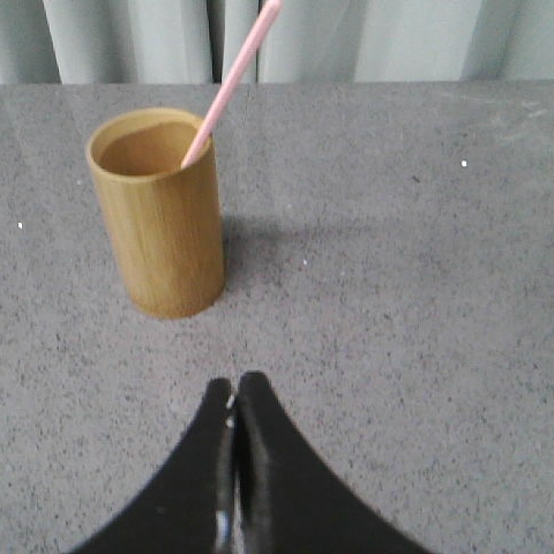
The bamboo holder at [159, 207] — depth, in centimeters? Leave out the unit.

34.6

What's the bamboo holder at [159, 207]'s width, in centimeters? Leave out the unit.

7.7

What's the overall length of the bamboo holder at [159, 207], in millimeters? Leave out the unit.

149

